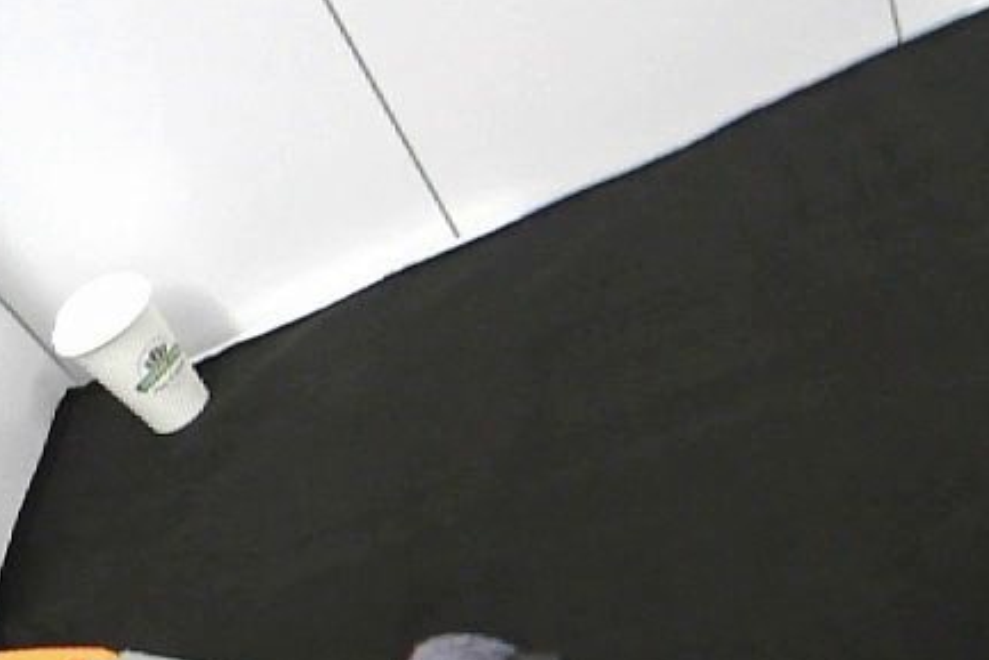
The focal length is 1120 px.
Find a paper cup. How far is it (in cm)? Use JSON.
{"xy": [113, 332], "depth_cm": 91.7}
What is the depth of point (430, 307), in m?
0.945
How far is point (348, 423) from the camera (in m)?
0.878
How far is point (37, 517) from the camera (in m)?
0.953
